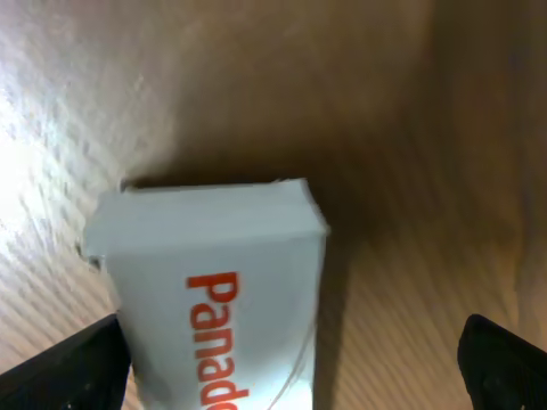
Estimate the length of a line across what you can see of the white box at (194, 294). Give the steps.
Actual size ≈ 4.5 cm
Opposite edges: (115, 294), (318, 294)
Size in pixels = 318 − 115 = 203 px
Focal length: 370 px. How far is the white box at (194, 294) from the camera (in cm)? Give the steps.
Distance = focal length × actual size ÷ size in pixels = 370 × 4.5 ÷ 203 = 8.2 cm
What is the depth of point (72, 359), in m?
0.073
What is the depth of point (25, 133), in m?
0.084
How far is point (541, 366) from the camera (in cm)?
6.7
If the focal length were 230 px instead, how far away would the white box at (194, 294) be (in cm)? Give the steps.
Distance = focal length × actual size ÷ size in pixels = 230 × 4.5 ÷ 203 = 5.1 cm
